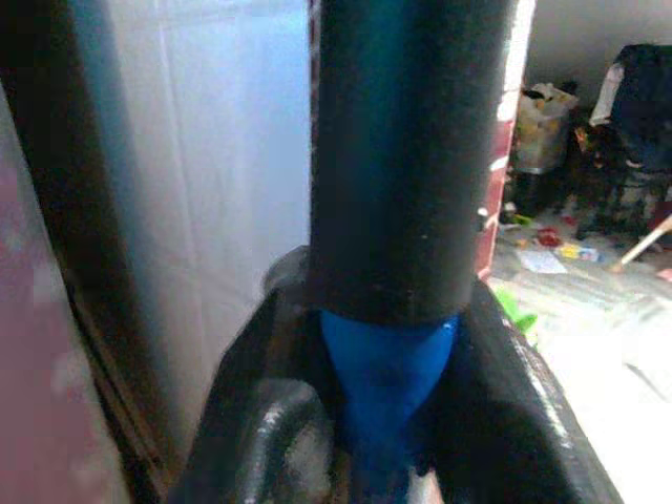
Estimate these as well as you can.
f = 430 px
Find out if the spot at (265, 193) is farther than 70 centimetres from the camera
Yes or no?
No

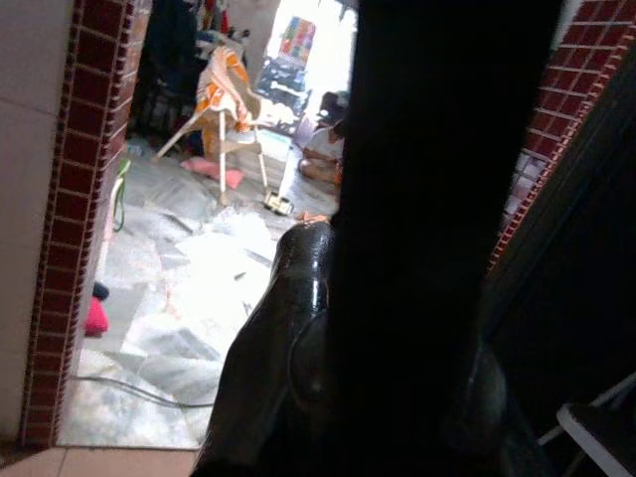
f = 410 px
Find out if the spot at (105, 352) is farther than 200 centimetres from the camera
Yes or no?
No

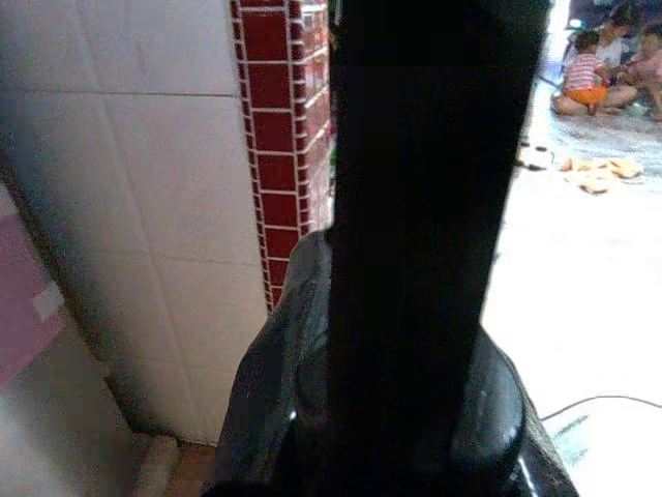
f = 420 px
Find out if the spot at (355, 237) is farther than 10 centimetres from the camera
Yes or no?
No

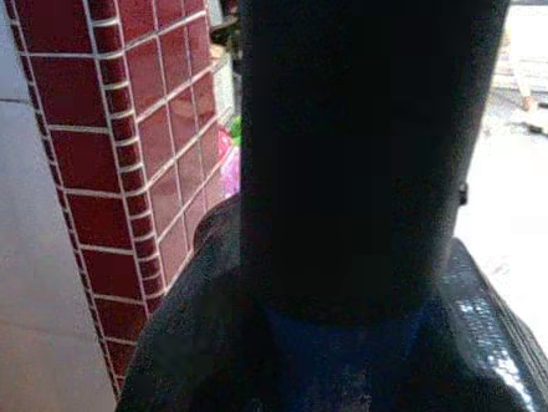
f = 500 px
Find out if the spot at (169, 55) is farther than 55 centimetres from the camera
Yes or no?
No

